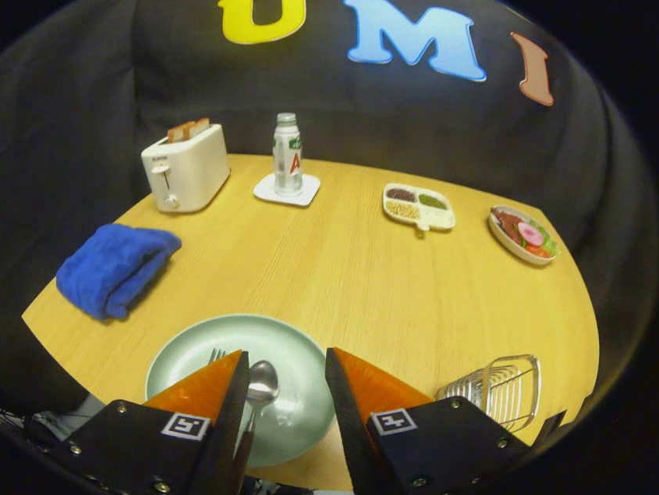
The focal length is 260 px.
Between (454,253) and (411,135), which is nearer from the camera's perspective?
(454,253)

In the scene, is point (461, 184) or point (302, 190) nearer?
point (302, 190)

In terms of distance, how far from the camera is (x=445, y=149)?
712 mm

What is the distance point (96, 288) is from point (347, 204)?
539 mm

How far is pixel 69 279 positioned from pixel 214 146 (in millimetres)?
482

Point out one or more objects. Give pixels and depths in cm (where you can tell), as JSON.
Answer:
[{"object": "wire cutlery holder", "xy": [496, 391]}, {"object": "green plate", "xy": [188, 356], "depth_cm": 24.6}, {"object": "spoon", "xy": [260, 387]}]

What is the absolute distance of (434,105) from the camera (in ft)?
2.02

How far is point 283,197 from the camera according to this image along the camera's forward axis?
0.57 m

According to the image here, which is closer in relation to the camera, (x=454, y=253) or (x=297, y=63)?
(x=454, y=253)

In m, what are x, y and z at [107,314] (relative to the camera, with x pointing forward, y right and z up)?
(0.254, -0.316, -0.112)

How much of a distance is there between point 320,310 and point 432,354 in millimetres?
169

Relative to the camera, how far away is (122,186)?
2.646 feet

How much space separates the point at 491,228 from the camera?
1.797 feet

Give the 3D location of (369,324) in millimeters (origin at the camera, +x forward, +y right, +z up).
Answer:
(328, 56, -117)

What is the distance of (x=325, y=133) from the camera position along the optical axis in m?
0.75

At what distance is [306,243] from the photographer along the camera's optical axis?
0.46 meters

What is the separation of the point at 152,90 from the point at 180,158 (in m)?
0.70

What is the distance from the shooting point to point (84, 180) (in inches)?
23.84
